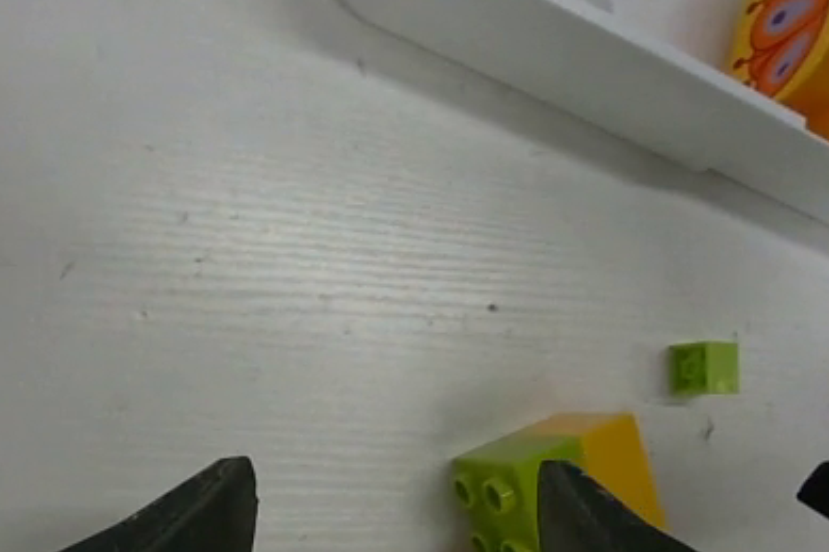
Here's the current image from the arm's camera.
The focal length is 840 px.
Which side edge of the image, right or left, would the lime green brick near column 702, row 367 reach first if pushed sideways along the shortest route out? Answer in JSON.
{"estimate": "right"}

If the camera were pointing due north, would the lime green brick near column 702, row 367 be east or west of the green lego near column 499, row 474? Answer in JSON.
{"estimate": "east"}

